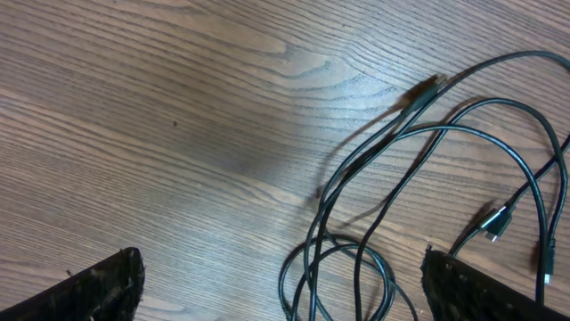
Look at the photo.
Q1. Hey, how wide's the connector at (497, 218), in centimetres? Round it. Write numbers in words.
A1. two centimetres

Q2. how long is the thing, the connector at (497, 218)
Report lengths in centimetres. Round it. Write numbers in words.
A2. three centimetres

